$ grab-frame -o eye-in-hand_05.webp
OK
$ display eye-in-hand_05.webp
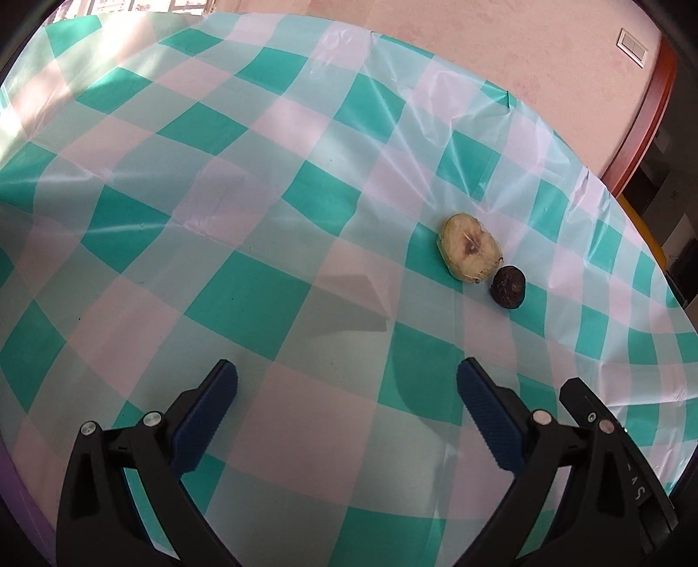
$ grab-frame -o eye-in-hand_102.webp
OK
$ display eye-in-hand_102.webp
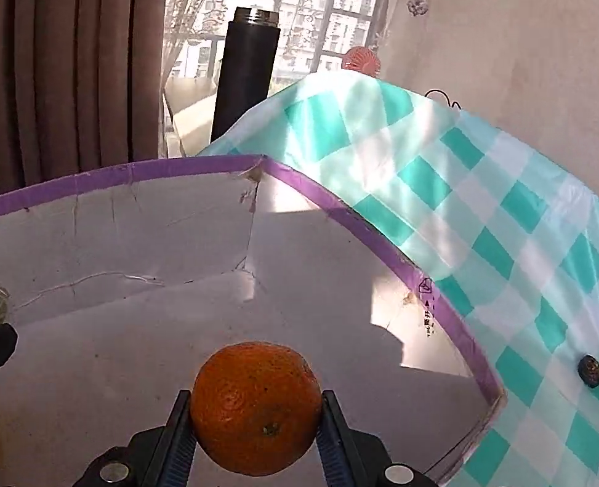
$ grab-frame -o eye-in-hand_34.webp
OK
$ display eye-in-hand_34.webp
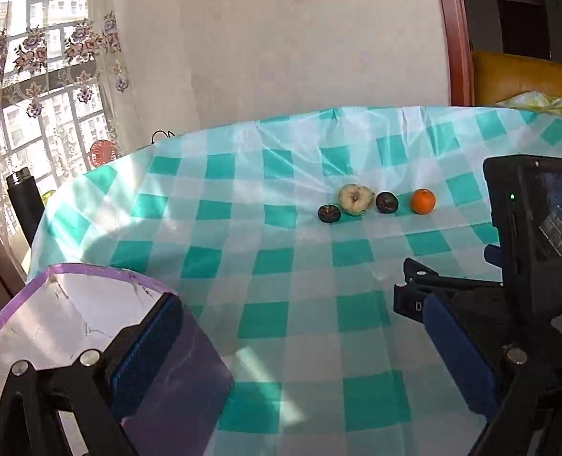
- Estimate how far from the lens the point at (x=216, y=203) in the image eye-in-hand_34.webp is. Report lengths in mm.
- The distance from the camera to the point at (x=216, y=203) in the image eye-in-hand_34.webp is 511 millimeters.
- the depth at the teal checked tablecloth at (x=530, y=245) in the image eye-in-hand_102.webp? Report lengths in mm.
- The teal checked tablecloth at (x=530, y=245) in the image eye-in-hand_102.webp is at a depth of 432 millimeters.
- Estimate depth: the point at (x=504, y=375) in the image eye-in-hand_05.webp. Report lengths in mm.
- Seen from the camera, the point at (x=504, y=375) in the image eye-in-hand_05.webp lies at a depth of 171 millimeters.
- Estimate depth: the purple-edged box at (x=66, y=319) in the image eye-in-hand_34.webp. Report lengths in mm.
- From the look of it, the purple-edged box at (x=66, y=319) in the image eye-in-hand_34.webp is 308 millimeters from the camera.
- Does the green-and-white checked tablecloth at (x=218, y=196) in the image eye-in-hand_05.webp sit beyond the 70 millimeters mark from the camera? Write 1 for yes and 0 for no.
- 1
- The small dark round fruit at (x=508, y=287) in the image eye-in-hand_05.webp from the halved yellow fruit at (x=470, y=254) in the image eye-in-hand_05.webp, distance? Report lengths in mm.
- From the small dark round fruit at (x=508, y=287) in the image eye-in-hand_05.webp to the halved yellow fruit at (x=470, y=254) in the image eye-in-hand_05.webp it is 49 millimeters.
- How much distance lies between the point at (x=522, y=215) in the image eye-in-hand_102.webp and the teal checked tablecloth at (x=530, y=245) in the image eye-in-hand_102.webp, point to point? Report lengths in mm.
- A straight line from the point at (x=522, y=215) in the image eye-in-hand_102.webp to the teal checked tablecloth at (x=530, y=245) in the image eye-in-hand_102.webp would be 43 millimeters long.
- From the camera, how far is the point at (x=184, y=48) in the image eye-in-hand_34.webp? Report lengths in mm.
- From the look of it, the point at (x=184, y=48) in the image eye-in-hand_34.webp is 812 millimeters from the camera.
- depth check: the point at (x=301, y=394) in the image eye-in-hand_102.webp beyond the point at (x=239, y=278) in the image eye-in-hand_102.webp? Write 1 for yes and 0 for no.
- 0
